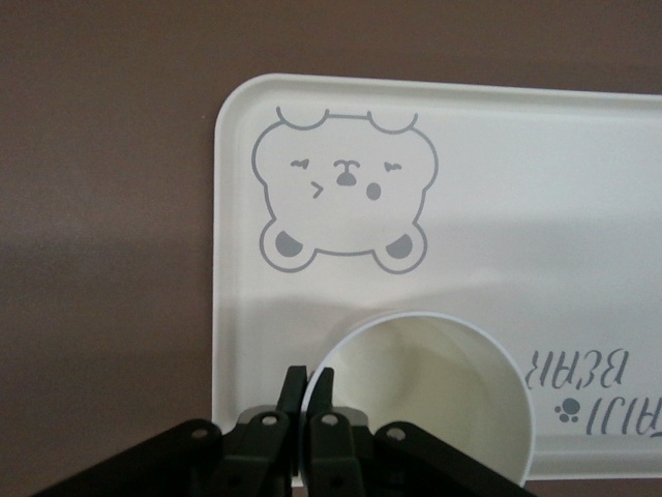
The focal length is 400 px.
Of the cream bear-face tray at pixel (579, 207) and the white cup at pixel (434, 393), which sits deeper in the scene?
The cream bear-face tray

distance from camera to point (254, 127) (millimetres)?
218 mm

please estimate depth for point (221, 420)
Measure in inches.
8.6 in

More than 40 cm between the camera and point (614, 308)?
No

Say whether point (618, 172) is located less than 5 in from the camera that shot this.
No

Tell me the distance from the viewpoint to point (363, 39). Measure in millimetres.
224 mm

